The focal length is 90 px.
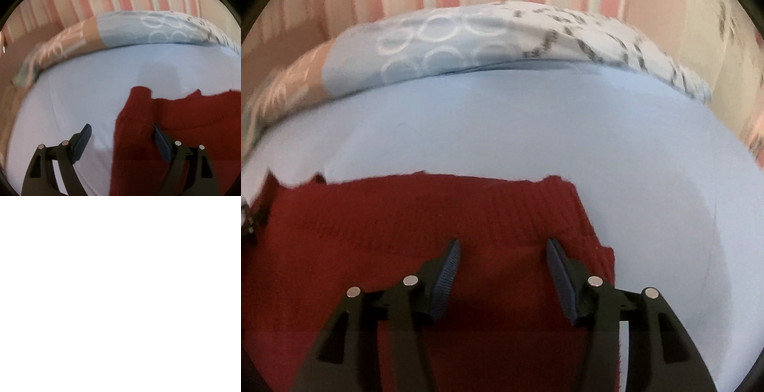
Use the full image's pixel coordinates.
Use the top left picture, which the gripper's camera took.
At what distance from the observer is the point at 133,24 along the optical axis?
0.29 metres

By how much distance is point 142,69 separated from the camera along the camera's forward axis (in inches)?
8.90

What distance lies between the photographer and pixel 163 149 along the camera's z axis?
2.83 inches

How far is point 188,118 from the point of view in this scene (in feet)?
0.34

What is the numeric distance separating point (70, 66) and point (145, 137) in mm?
413

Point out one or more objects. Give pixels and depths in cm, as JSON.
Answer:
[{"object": "red knitted garment", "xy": [173, 120], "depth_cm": 10.8}, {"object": "patchwork pillow", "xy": [135, 33], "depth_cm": 30.3}, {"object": "pale blue sheet", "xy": [75, 93], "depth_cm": 22.7}]

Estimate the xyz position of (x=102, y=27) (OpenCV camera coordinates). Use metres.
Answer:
(-0.078, -0.312, 0.309)

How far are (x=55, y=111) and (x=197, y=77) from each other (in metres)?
0.38

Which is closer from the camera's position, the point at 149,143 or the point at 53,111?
the point at 149,143

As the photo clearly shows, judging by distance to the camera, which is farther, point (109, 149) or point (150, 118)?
point (109, 149)

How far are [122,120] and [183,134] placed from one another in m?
0.08

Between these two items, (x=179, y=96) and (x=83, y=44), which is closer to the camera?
(x=179, y=96)

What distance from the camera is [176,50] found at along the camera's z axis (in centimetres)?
26.7

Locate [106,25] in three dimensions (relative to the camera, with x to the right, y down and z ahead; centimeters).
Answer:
(-6.3, -31.7, 30.6)

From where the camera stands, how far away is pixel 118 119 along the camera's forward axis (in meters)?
0.10

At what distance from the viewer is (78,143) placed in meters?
0.07

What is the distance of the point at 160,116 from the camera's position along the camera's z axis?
0.12 metres

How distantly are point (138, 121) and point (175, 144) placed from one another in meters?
0.05
